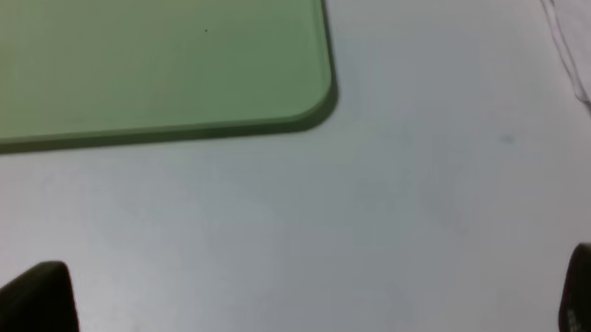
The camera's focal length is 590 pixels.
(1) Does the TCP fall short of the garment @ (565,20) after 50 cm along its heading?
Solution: No
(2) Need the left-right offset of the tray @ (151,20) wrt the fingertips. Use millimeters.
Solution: Left 105 mm
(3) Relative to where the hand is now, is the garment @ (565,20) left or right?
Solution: Right
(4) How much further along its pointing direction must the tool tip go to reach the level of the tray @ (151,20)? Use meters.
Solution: Approx. 0.333 m
